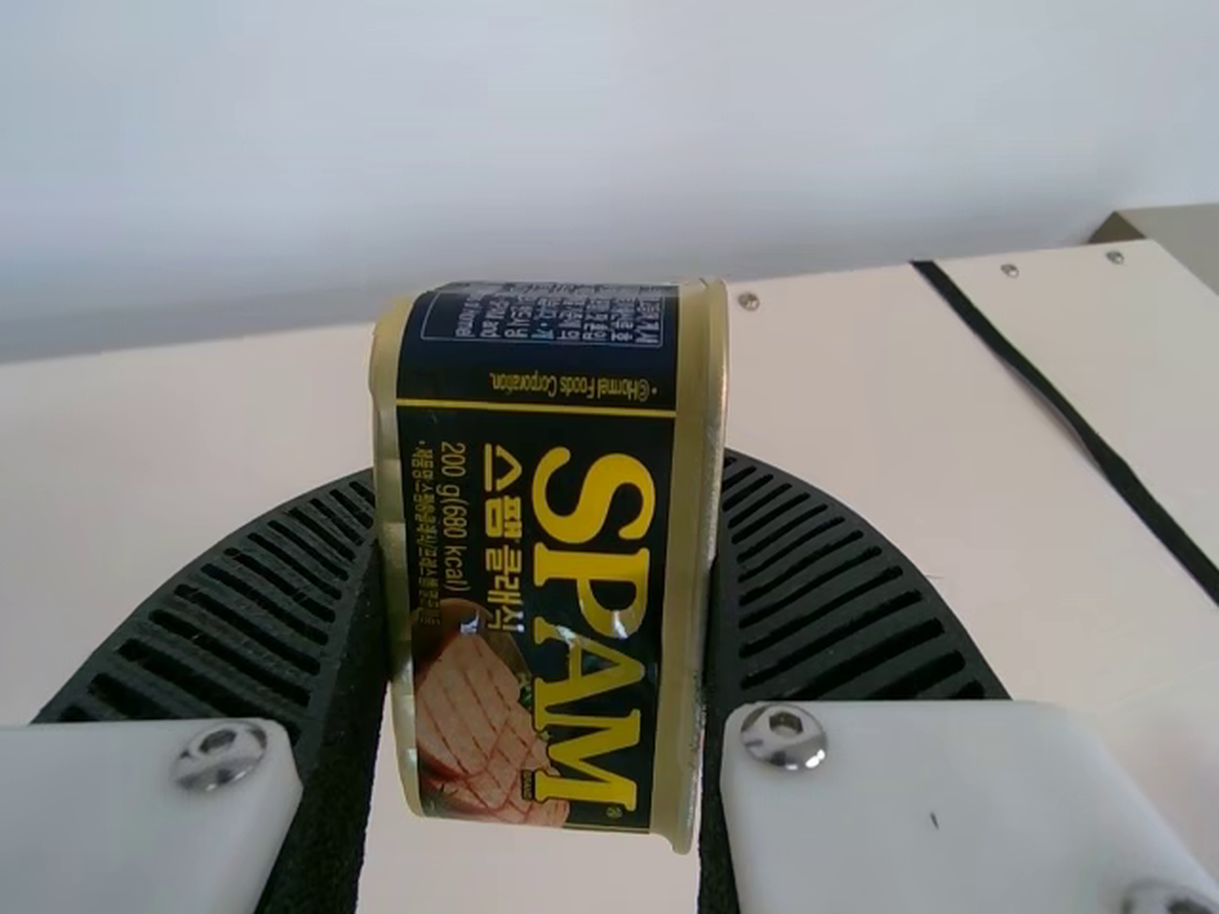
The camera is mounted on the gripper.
In reality, the can is 4 cm wide.
The range from the camera to the black strip at x=1115, y=467 is 46 cm.
From one end to the other, the can is roughly 8 cm.
